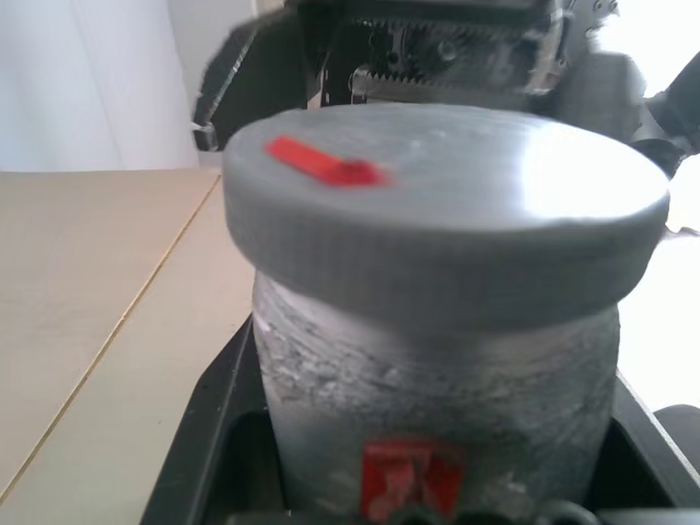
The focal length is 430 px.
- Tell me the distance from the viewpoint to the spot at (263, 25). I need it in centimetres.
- 9.1 centimetres.
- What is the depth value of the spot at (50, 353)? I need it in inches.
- 13.3 inches.
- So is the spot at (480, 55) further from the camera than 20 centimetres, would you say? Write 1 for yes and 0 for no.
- 0
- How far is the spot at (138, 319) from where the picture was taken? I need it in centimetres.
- 37.3 centimetres.
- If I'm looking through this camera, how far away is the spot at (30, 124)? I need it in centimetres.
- 81.9 centimetres.
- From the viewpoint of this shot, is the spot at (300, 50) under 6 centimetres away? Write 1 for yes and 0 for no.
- 0
